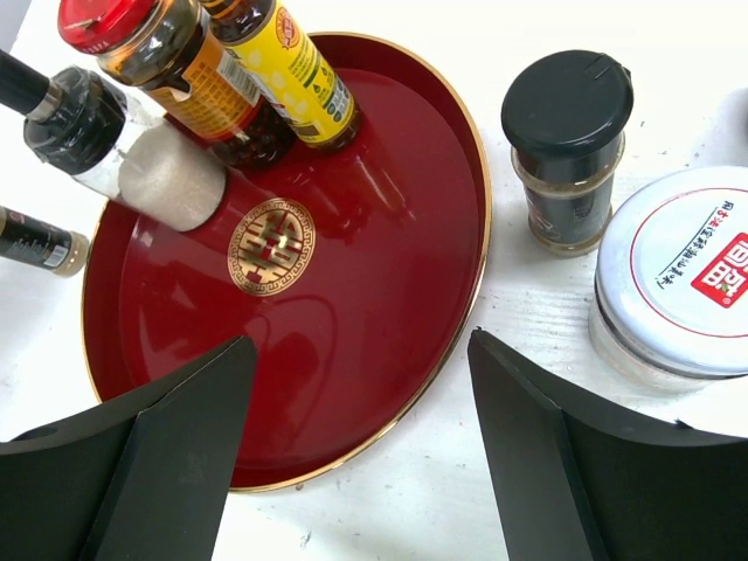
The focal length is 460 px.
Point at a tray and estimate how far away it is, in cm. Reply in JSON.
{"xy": [354, 316], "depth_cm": 27.0}
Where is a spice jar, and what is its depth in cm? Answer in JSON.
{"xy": [567, 108], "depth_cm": 14.8}
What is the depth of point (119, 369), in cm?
32.4
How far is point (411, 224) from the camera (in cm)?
27.2
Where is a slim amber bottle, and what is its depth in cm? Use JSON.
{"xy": [258, 29], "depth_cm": 21.9}
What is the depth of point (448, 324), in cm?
24.5
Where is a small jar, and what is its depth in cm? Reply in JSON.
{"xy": [669, 324], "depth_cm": 13.0}
